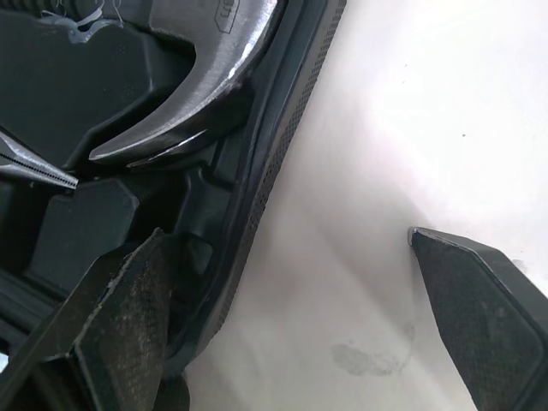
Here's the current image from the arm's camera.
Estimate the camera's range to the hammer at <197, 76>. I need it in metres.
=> 0.078 metres.
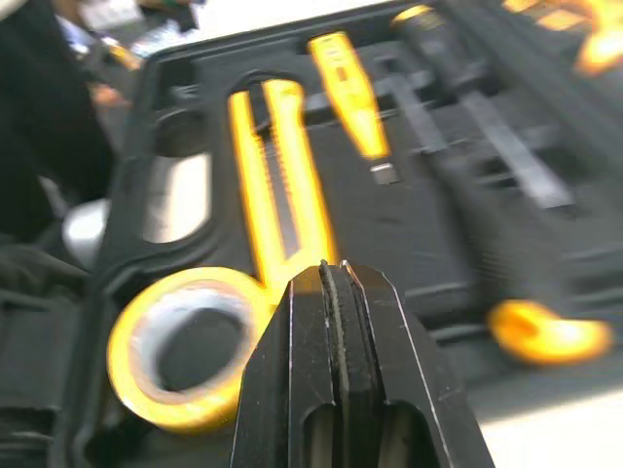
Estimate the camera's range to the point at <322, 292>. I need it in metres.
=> 0.075 metres.
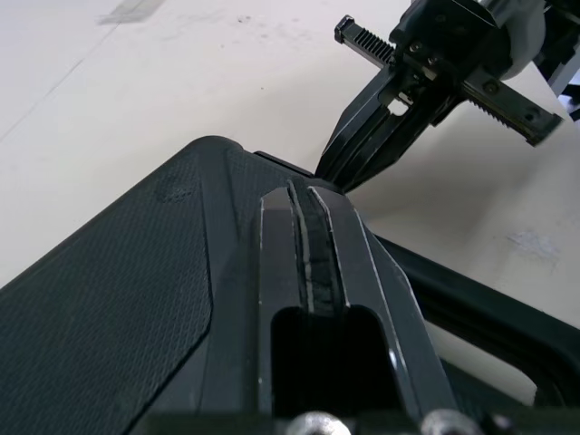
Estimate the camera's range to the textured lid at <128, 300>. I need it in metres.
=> 0.121 metres.
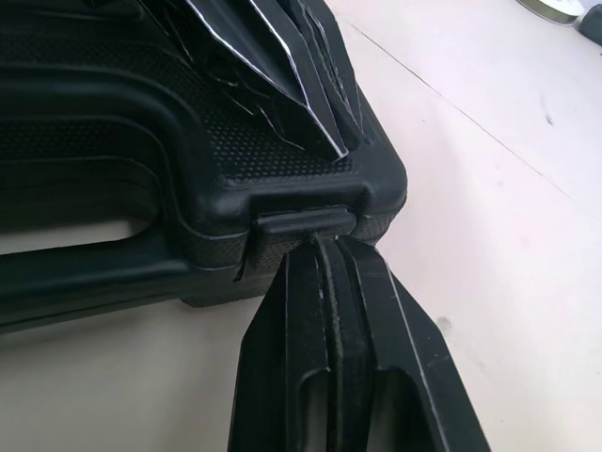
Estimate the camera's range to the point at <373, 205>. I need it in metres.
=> 0.107 metres.
